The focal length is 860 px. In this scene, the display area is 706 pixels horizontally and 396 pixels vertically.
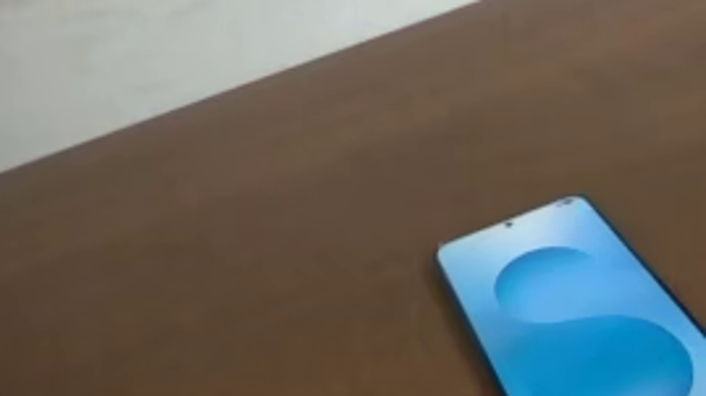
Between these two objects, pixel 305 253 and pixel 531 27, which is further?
pixel 531 27

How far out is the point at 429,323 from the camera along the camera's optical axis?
367 millimetres

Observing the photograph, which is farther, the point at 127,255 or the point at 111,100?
the point at 111,100

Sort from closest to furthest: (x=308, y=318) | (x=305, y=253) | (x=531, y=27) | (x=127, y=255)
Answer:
(x=308, y=318) → (x=305, y=253) → (x=127, y=255) → (x=531, y=27)

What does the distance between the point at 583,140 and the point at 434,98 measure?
11.3 centimetres

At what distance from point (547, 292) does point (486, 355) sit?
0.039 m

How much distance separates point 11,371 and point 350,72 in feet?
0.974

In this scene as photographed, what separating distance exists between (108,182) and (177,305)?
0.164 m

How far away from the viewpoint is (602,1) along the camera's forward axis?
1.887ft

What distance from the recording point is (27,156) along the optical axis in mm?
620

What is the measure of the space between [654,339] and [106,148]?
416 mm

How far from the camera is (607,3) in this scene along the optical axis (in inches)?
22.39

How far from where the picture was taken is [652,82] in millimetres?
474

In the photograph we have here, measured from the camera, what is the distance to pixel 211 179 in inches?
20.63

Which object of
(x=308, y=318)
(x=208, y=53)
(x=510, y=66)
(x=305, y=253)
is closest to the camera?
(x=308, y=318)

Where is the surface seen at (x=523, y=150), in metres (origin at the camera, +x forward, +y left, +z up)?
(0.453, -0.089, 0.025)

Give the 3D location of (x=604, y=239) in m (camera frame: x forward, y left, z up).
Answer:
(0.366, -0.106, -0.017)

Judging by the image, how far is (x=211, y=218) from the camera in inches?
19.12

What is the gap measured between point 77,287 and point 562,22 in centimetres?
34.9

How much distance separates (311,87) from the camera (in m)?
0.592

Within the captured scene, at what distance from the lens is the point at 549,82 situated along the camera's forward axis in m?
0.505

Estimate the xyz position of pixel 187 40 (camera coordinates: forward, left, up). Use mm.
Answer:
(602, 118, 113)

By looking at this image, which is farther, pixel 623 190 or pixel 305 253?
pixel 305 253
